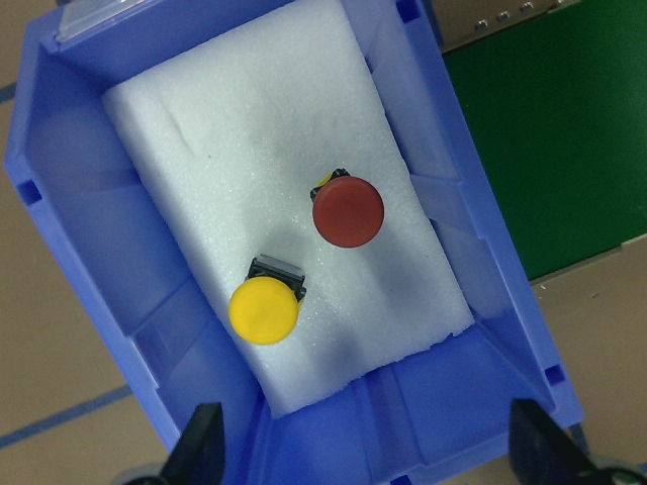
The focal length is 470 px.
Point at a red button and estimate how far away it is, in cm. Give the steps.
Location: (349, 207)
Edge pixels: (312, 211), (383, 211)
Span in pixels = 383 − 312 = 71 px
Physical span ≈ 3.8 cm
Distance from the camera = focal length × physical span ÷ span in pixels = 470 × 3.8 ÷ 71 = 25.2 cm
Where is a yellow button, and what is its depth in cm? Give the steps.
Location: (264, 307)
Edge pixels: (228, 310), (297, 310)
Span in pixels = 297 − 228 = 69 px
Physical span ≈ 3.8 cm
Distance from the camera = focal length × physical span ÷ span in pixels = 470 × 3.8 ÷ 69 = 25.9 cm
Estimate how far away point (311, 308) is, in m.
0.34
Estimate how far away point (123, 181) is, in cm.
29.9
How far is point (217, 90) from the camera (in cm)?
31.0
